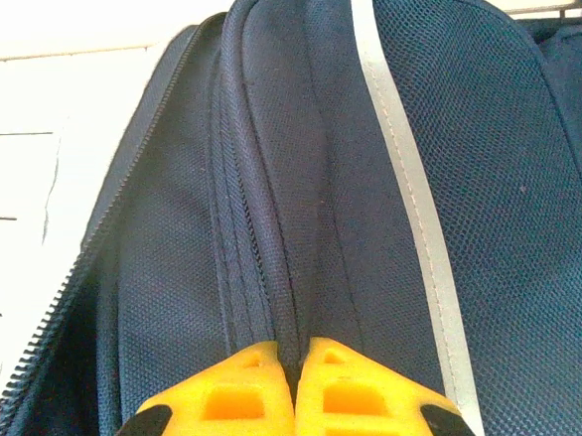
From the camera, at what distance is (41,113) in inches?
17.45

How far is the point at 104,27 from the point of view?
0.444 metres

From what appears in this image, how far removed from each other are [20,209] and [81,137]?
0.341ft

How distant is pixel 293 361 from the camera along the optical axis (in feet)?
0.255

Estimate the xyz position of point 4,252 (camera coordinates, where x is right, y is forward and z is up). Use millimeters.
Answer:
(-306, 411, -37)

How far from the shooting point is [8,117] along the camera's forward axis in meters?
0.455

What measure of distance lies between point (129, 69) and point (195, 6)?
99 mm

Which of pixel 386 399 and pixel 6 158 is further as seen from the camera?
pixel 6 158

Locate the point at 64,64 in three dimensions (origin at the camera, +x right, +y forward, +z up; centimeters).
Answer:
(-26.7, 45.3, 18.1)

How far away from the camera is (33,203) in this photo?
1.344ft

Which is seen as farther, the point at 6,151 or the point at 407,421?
the point at 6,151

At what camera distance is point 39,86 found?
454mm

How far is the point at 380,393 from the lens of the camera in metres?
0.068

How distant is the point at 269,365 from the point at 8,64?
1.878 feet

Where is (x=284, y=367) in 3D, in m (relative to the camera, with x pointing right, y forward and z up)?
(-0.001, 0.076, -0.029)

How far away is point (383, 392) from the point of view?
68 millimetres

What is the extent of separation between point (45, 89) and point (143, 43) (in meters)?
0.133

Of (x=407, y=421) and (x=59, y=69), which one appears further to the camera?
(x=59, y=69)

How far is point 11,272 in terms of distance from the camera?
0.402 metres

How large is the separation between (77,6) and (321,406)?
1.653 feet
